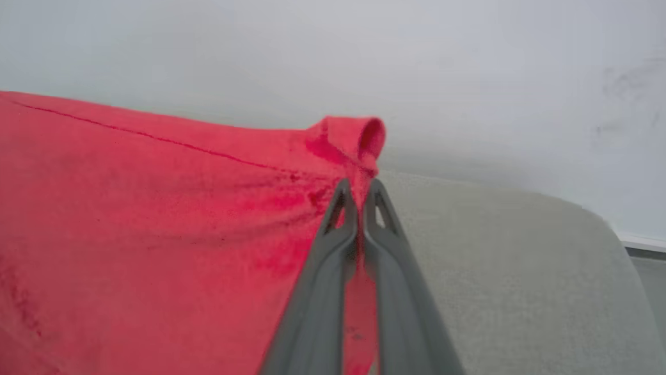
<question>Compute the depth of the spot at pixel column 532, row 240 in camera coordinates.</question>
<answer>34.9cm</answer>
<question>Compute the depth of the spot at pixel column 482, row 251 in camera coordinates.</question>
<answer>34.1cm</answer>
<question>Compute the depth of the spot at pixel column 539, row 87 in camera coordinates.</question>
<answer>42.8cm</answer>
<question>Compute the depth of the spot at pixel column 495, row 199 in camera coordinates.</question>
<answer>38.7cm</answer>
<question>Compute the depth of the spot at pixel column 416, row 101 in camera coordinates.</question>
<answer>50.0cm</answer>
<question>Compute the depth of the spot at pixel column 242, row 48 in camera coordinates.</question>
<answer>49.7cm</answer>
